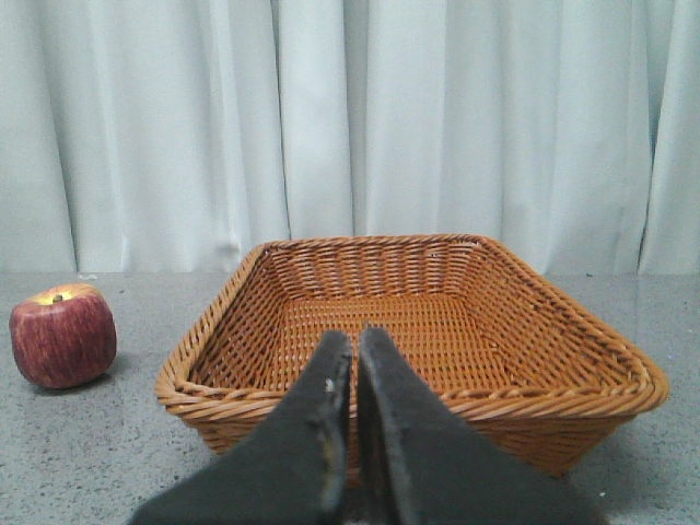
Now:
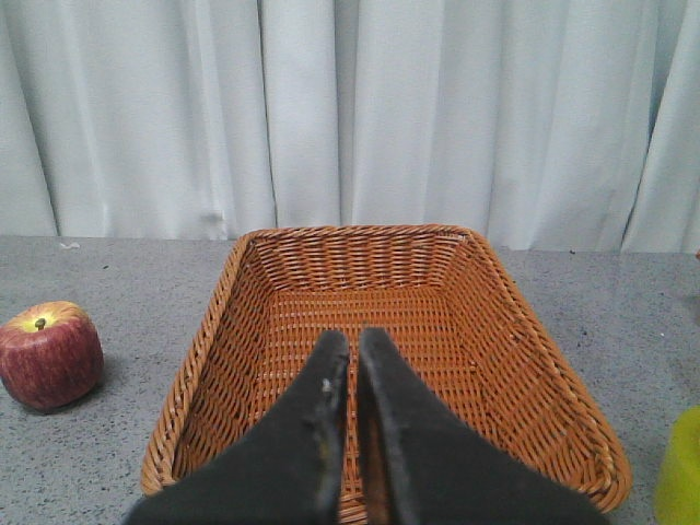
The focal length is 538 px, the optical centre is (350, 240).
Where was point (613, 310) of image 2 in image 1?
[636, 314]
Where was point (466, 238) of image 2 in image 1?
[480, 243]
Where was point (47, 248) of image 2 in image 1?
[65, 280]
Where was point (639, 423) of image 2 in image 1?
[675, 395]
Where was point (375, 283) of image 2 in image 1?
[390, 292]
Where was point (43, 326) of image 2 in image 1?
[60, 300]
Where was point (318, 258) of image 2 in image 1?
[333, 268]
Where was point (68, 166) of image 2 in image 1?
[92, 203]
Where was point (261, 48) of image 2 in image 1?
[279, 84]
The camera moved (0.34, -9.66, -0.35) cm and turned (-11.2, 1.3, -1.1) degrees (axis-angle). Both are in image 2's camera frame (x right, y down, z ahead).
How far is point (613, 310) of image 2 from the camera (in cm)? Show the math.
Same point in image 1: (636, 314)
Lens distortion: small
Without the rotation = (636, 314) rotated by (11.2, -1.3, 1.1) degrees = (618, 213)
Shift in y = 213 - 310 = -97 px
Pixels from centre = 213 - 240 = -27 px
Depth = (focal length * move down - pixels from centre * move ahead) / shift = (538 * (-9.66) - (-27) * (-0.35)) / (-97) = (-5197.08 - 9.45) / (-97) = -5206.53 / (-97) = 53.7 cm
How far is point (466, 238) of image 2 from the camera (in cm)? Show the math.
Same point in image 1: (480, 243)
Lens distortion: small
Without the rotation = (480, 243) rotated by (11.2, -1.3, 1.1) degrees = (470, 139)
Shift in y = 139 - 238 = -99 px
Pixels from centre = 139 - 240 = -101 px
Depth = (focal length * move down - pixels from centre * move ahead) / shift = (538 * (-9.66) - (-101) * (-0.35)) / (-99) = (-5197.08 - 35.35) / (-99) = -5232.43 / (-99) = 52.9 cm
